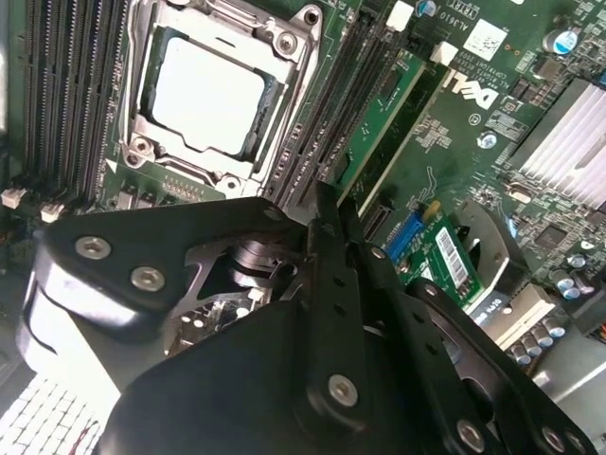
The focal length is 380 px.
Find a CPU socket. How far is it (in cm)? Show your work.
Position in the image: (213, 99)
Opposite edges: (127, 92), (301, 103)
Size in pixels = √((301 - 127)² + (103 - 92)²) = 174 px
Real size ≈ 7.9 cm
Depth = focal length · real size / size in pixels = 380 · 7.9 / 174 = 17.3 cm
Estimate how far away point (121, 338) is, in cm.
7.1
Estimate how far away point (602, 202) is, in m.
0.167
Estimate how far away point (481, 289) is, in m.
0.126
